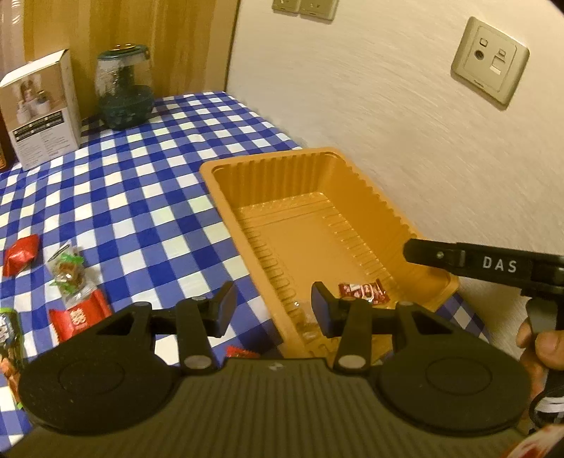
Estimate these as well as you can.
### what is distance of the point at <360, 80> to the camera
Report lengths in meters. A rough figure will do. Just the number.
0.34

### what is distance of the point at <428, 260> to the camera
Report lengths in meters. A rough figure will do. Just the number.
0.17

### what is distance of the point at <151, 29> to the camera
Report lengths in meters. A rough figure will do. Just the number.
0.41

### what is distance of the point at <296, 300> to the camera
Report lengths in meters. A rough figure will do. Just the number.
0.27

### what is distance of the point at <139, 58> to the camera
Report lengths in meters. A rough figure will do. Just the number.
0.37

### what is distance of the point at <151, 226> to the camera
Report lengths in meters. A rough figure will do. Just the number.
0.31

